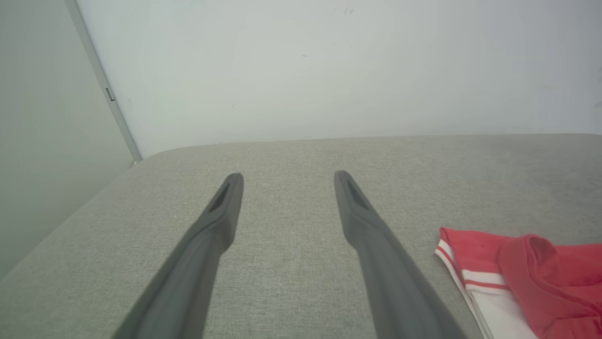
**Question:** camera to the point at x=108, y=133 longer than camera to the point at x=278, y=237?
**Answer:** yes

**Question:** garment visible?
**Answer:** yes

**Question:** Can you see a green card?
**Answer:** no

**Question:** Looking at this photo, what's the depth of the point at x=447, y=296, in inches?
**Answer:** roughly 7.8 in

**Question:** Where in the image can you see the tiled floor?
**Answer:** tiled floor not found

